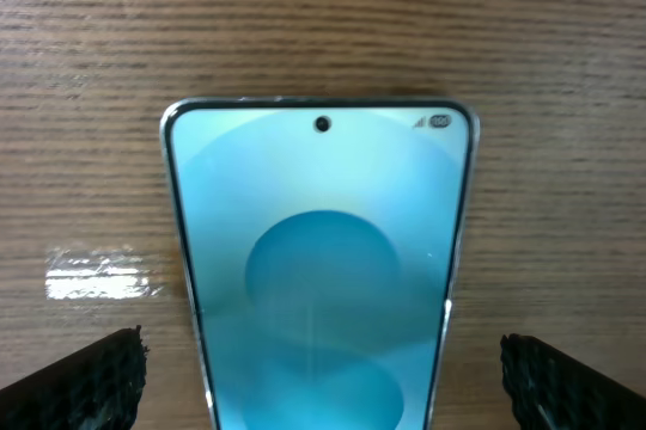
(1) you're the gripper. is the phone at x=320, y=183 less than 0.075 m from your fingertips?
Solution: yep
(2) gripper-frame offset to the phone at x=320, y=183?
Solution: left: 0.002 m; up: 0.038 m; forward: 0.017 m
